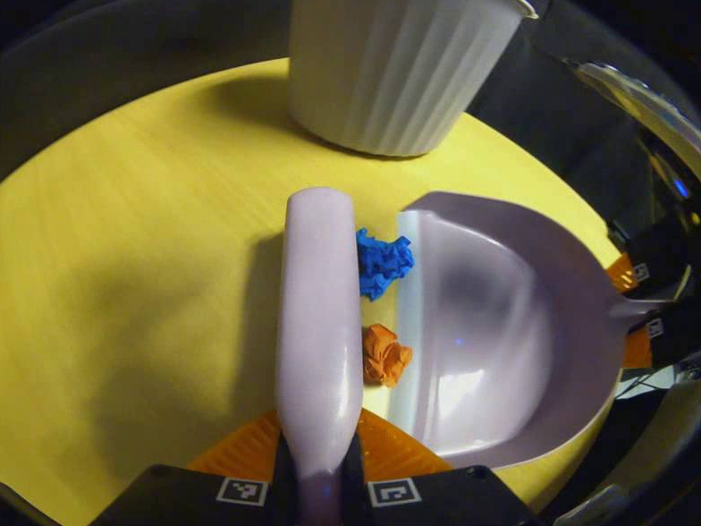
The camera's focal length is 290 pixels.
The distance between the lens and point (x=193, y=295) is 6.3 inches.
By my estimate, point (x=304, y=238) is 5.2 inches from the camera.
Of point (x=316, y=123) and point (x=350, y=428), the lower depth value goes to point (x=350, y=428).
The distance from the camera to point (x=98, y=224) is 6.4 inches.
Of point (x=213, y=444) and point (x=130, y=194), the camera is closer to point (x=213, y=444).
Measured in 3D, the distance from point (x=316, y=123) to point (x=193, y=295) is 8.3 inches.
